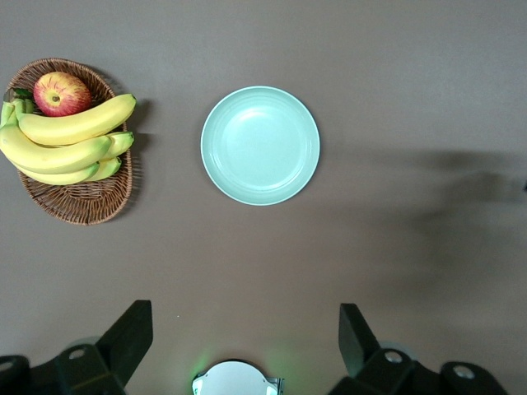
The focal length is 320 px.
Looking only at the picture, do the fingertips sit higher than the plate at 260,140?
No.
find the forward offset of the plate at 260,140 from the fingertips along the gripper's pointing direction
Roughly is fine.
The plate at 260,140 is 40 cm ahead.
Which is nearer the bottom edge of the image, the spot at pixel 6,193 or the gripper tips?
The gripper tips are closer to the bottom edge than the spot at pixel 6,193.
